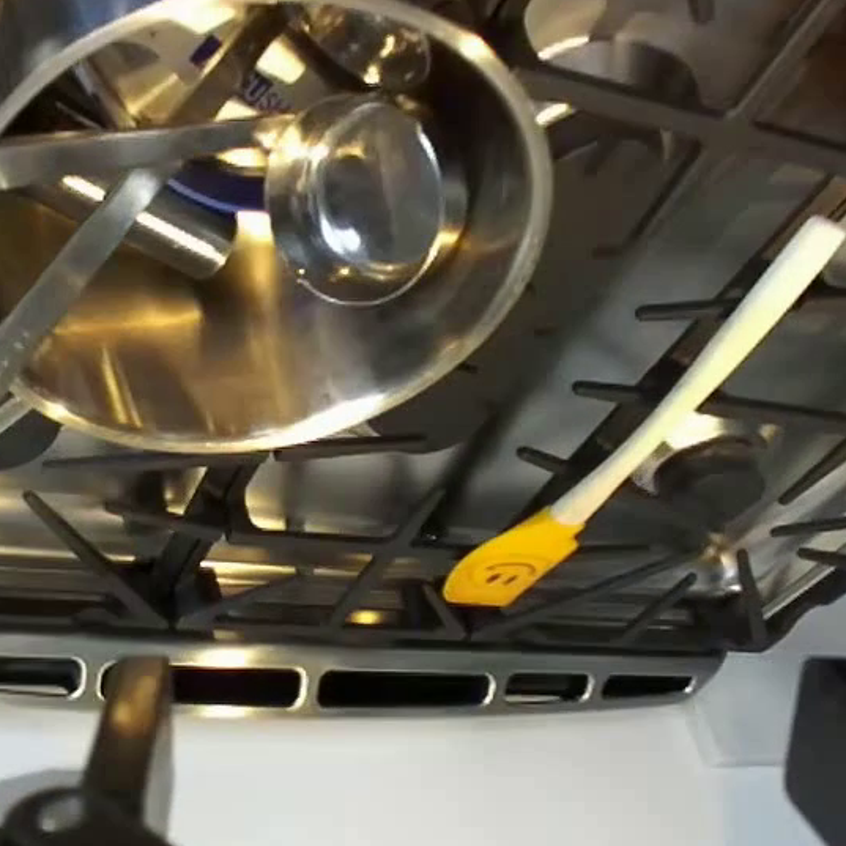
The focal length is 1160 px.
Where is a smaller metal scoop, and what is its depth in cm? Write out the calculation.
Pixel: (366, 200)
Endpoints: (298, 113), (415, 282)
Apparent span = √((415 − 298)² + (282 − 113)²) = 206 px
Actual span ≈ 6.8 cm
Distance = focal length × actual span ÷ apparent span = 1160 × 6.8 ÷ 206 = 38.3 cm
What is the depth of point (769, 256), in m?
0.531
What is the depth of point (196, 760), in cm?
76.6
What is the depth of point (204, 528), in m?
0.641
